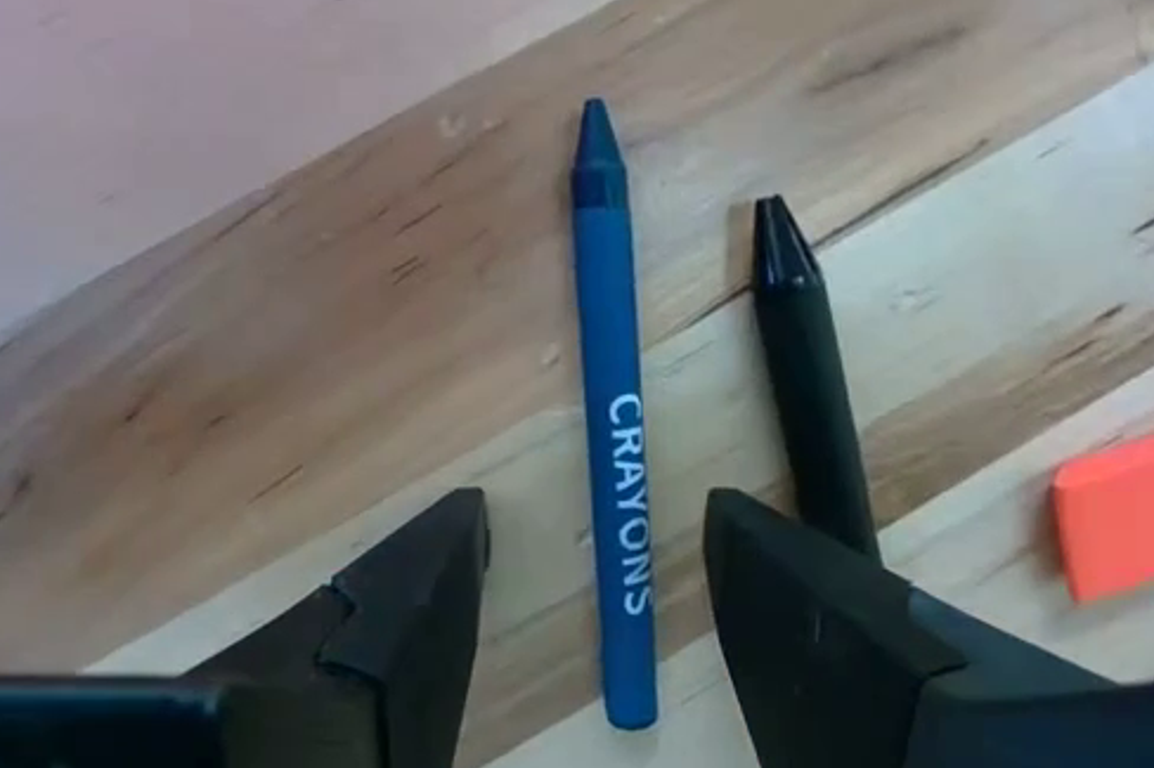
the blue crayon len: 3.6 inches
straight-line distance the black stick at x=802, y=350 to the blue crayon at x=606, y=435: 1.2 inches
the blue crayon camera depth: 4.2 inches
